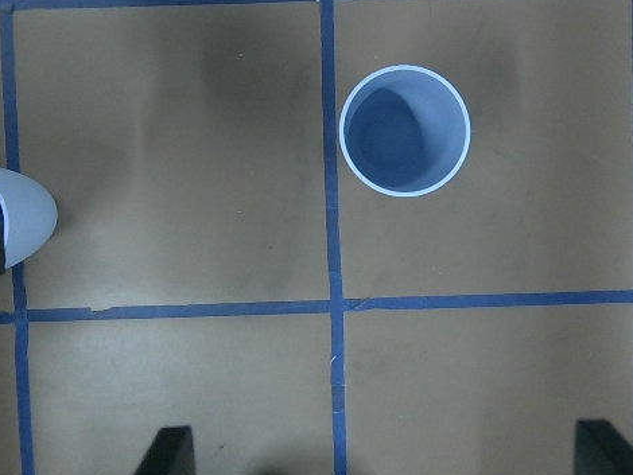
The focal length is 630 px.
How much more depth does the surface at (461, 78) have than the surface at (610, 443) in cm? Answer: 33.6 cm
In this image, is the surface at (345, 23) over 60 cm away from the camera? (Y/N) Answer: N
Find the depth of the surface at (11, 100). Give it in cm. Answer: 47.7 cm
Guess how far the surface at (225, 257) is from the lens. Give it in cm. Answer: 48.5 cm
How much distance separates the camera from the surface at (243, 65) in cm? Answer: 47.0 cm
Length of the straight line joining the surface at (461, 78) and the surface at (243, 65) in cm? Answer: 16.5 cm
